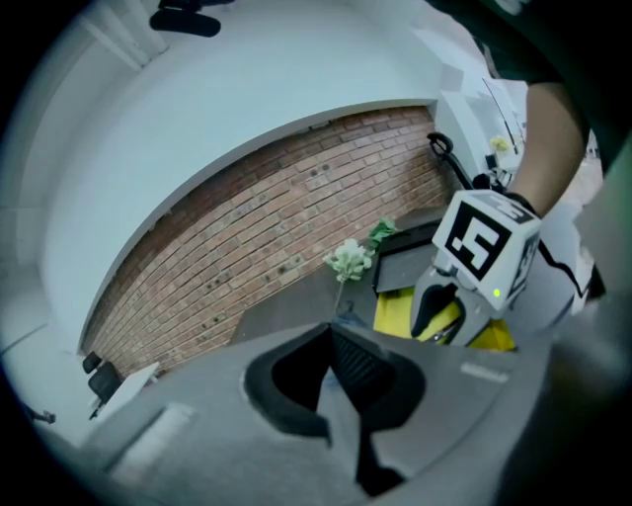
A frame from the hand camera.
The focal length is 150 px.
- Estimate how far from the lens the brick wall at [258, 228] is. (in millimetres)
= 706
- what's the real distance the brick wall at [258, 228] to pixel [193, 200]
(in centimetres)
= 39.4
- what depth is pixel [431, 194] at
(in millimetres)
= 865
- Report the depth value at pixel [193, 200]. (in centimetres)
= 61.3
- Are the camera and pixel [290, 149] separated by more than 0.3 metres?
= Yep
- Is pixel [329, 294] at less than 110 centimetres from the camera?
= Yep
